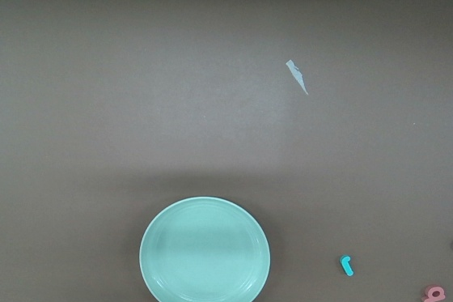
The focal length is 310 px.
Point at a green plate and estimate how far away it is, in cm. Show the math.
Position in the image: (205, 250)
Edge pixels: (140, 258), (269, 258)
Size in pixels = 269 - 140 = 129 px
Real size ≈ 19.7 cm
Depth = focal length · real size / size in pixels = 310 · 19.7 / 129 = 47.3 cm
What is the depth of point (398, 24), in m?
0.423
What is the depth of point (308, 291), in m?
0.505
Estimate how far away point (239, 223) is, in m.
0.480
